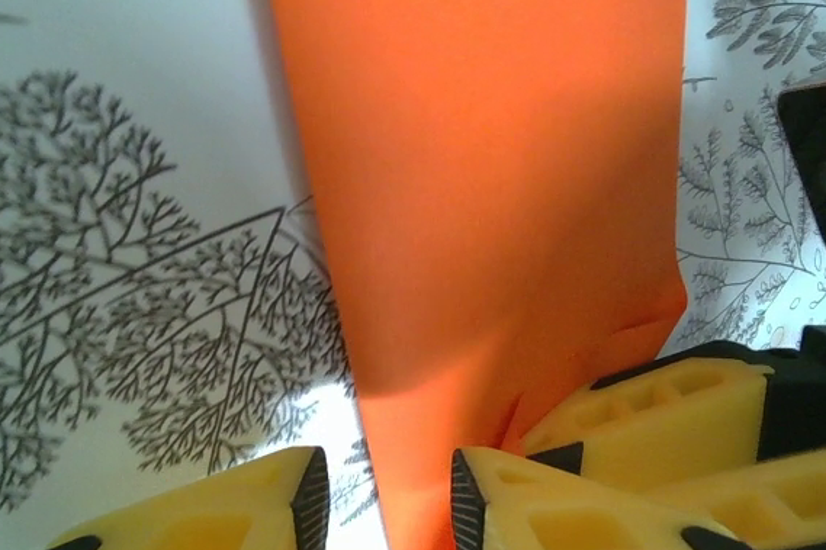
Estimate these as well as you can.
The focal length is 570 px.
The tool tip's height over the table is 1.7 centimetres.
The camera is 8.3 centimetres above the table.
